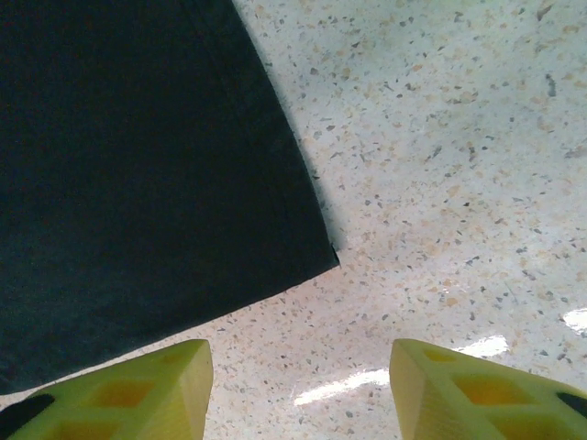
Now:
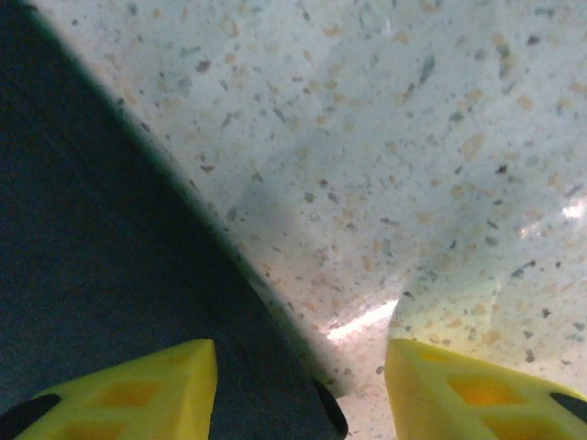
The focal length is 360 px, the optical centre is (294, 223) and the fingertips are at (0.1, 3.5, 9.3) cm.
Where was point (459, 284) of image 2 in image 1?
[438, 264]
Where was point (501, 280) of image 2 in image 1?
[460, 265]
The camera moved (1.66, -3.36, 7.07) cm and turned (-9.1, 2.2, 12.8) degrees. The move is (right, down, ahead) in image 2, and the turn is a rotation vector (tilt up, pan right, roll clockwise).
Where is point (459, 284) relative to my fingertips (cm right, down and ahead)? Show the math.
In image 1: (438, 264)
Lens distortion: small
Without the rotation = (438, 264) rotated by (9.1, -2.2, -12.8) degrees = (422, 176)
Parallax in y = 176 − 284 = -108 px
Pixels from centre = 176 − 223 = -47 px
Depth = (focal length × move down − pixels from centre × move ahead) / parallax = (360 × (-3.36) − (-47) × 7.07) / (-108) = (-1209.6 − (-332.29)) / (-108) = -877.31 / (-108) = 8.1 cm
Right of the camera = (x − centre x) × depth / focal length = (459 − 294) × 8.1 / 360 = 3.7 cm
Down from the camera = (y − centre y) × depth / focal length = (284 − 223) × 8.1 / 360 = 1.4 cm
Offset = (right, down, depth) − fingertips = (3.7, 1.4, 8.1) − (0.1, 3.5, 9.3) = (3.6, -2.1, -1.2) cm
Is that point where the fingertips would close? no
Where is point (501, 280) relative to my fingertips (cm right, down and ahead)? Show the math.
In image 1: (460, 265)
Lens distortion: small
Without the rotation = (460, 265) rotated by (9.1, -2.2, -12.8) degrees = (443, 172)
Parallax in y = 172 − 280 = -108 px
Pixels from centre = 172 − 223 = -51 px
Depth = (focal length × move down − pixels from centre × move ahead) / parallax = (360 × (-3.36) − (-51) × 7.07) / (-108) = (-1209.6 − (-360.57)) / (-108) = -849.03 / (-108) = 7.9 cm
Right of the camera = (x − centre x) × depth / focal length = (501 − 294) × 7.9 / 360 = 4.5 cm
Down from the camera = (y − centre y) × depth / focal length = (280 − 223) × 7.9 / 360 = 1.3 cm
Offset = (right, down, depth) − fingertips = (4.5, 1.3, 7.9) − (0.1, 3.5, 9.3) = (4.4, -2.2, -1.4) cm
Is that point where the fingertips would close? no
